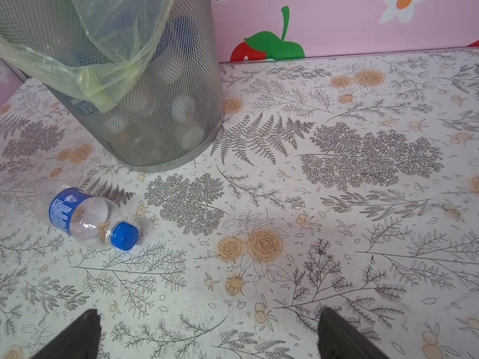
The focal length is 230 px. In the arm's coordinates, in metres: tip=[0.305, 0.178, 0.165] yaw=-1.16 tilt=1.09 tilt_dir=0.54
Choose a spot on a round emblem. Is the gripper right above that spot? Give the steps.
Round emblem: pixel (70, 198)
Spot straight below the gripper: (242, 344)
Error right in the picture ~ -0.200 m
Error up in the picture ~ 0.148 m
Picture right, in the arm's axes = (cos(yaw), sin(yaw)) = (cos(-1.16), sin(-1.16)) = (0.399, -0.917)
Picture up, in the arm's axes = (-sin(yaw), cos(yaw)) = (0.917, 0.399)
Move = error right * picture right + error up * picture up = -0.200 * (0.399, -0.917) + 0.148 * (0.917, 0.399) = (0.056, 0.242) m
Goal = tip + move = (0.305, 0.178) + (0.056, 0.242) = (0.361, 0.420) m
Length of the move = sqrt(0.056**2 + 0.242**2) = 0.248 m
Lined up (within 0.02 m)? 0.248 >= 0.02, so no
